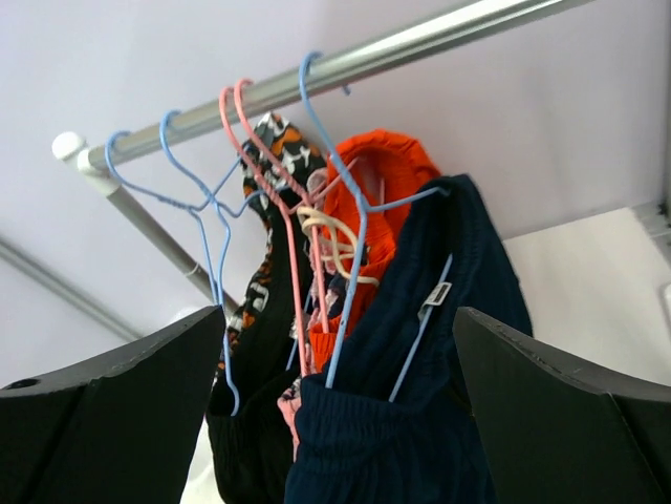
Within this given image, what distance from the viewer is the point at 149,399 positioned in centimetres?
9.1

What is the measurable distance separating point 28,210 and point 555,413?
0.943m

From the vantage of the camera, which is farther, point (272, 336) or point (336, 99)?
point (336, 99)

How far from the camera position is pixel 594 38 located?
49.7cm

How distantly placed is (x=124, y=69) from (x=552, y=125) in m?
0.616

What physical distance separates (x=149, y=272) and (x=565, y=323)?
822 mm

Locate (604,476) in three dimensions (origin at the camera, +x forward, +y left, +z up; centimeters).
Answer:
(7.0, -5.0, -4.1)

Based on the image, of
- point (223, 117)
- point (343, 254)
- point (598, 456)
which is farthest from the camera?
point (343, 254)

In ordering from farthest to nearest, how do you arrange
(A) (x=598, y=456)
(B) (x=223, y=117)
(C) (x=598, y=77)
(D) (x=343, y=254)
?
1. (C) (x=598, y=77)
2. (D) (x=343, y=254)
3. (B) (x=223, y=117)
4. (A) (x=598, y=456)

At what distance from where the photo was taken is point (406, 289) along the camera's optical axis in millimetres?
340

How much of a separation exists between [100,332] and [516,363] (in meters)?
1.116

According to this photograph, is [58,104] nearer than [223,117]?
No

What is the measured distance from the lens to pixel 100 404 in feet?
0.240

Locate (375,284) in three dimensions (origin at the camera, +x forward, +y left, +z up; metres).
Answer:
(0.350, -0.039, -0.031)

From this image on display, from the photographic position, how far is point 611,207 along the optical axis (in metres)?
0.683

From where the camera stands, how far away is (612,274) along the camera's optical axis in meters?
0.615

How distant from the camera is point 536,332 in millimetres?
615

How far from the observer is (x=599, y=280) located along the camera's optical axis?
619 millimetres

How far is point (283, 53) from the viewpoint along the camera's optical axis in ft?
1.719

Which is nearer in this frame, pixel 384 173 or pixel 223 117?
pixel 223 117

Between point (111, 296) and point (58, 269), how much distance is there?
0.130 m

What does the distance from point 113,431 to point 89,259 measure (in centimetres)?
93.6

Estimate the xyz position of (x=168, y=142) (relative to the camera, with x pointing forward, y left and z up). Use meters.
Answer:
(0.300, 0.121, 0.078)
